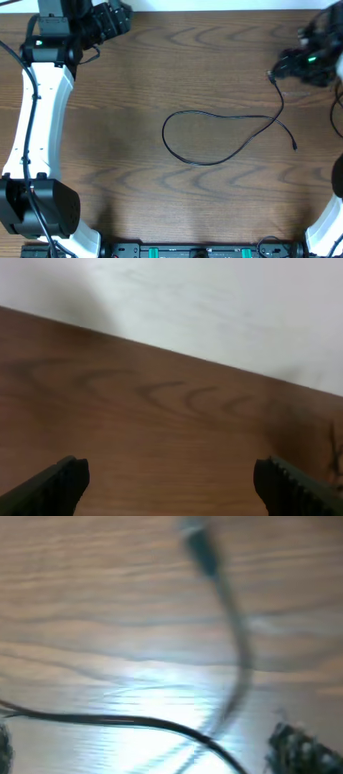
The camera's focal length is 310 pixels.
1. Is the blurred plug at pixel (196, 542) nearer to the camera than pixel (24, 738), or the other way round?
blurred plug at pixel (196, 542)
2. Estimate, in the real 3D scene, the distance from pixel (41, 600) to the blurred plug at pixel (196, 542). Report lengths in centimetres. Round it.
13
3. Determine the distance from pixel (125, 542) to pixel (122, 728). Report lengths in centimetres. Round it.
14
